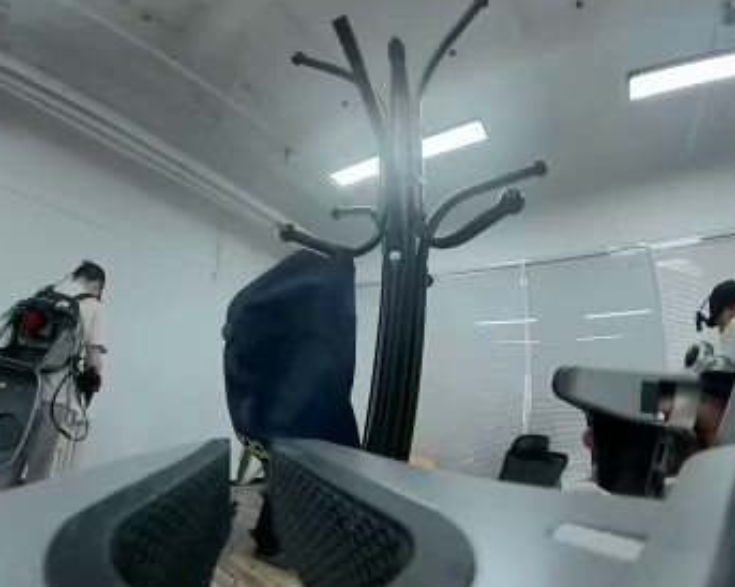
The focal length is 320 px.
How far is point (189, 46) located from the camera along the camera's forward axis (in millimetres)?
2140

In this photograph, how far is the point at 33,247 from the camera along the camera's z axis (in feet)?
4.913

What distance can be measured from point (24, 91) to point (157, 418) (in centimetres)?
288.6

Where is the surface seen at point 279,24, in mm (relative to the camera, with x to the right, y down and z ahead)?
(-550, -2215, 2132)

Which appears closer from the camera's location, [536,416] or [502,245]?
[536,416]

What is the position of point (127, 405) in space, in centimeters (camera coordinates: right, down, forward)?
(-189.7, 98.0, 208.1)

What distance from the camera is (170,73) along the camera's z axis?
2.143 metres

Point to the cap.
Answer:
(294, 352)

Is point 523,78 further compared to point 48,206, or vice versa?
point 523,78

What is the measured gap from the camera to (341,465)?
0.087m

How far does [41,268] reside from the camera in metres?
1.553

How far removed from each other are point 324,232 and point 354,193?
67.0 centimetres

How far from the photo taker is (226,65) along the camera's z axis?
2.417 metres

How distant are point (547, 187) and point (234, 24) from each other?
10.537 ft

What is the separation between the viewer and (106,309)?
1988 mm

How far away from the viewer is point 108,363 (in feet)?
6.468

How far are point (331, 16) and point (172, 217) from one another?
225.5 centimetres

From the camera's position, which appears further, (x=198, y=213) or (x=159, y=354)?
(x=198, y=213)
